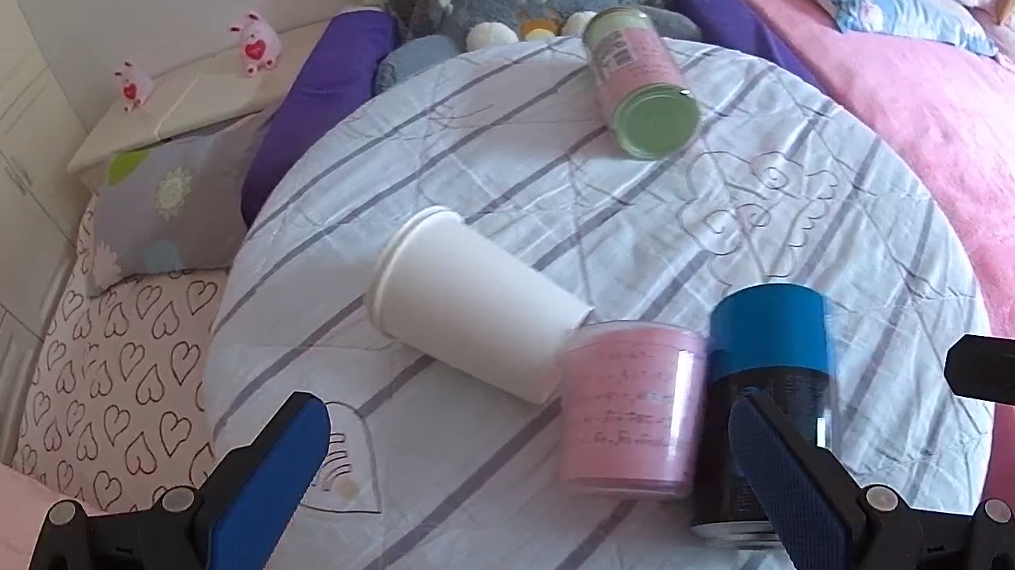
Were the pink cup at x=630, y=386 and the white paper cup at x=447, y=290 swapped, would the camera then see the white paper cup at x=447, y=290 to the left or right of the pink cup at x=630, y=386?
right
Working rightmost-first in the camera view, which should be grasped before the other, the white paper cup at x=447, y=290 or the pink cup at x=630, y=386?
the pink cup
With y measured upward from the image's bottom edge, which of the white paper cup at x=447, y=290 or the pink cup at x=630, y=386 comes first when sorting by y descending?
the white paper cup
